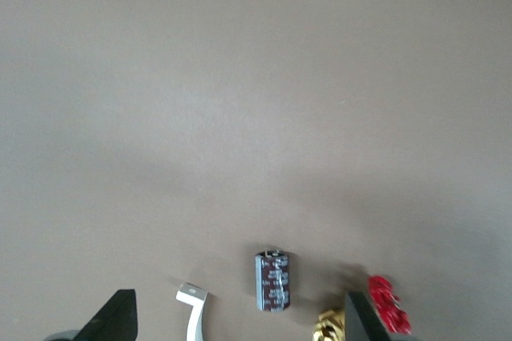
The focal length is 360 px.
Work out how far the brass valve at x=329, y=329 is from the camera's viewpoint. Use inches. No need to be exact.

Somewhere near 12 inches.

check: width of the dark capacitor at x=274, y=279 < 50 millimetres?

Yes

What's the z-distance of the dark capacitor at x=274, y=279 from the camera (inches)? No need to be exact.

The dark capacitor at x=274, y=279 sits about 12 inches away.

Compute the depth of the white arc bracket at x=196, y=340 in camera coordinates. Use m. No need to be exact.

Depth: 0.32 metres.

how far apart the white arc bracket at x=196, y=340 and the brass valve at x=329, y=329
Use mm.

About 122 millimetres apart.

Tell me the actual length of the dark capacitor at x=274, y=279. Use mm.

I make the dark capacitor at x=274, y=279 about 51 millimetres.

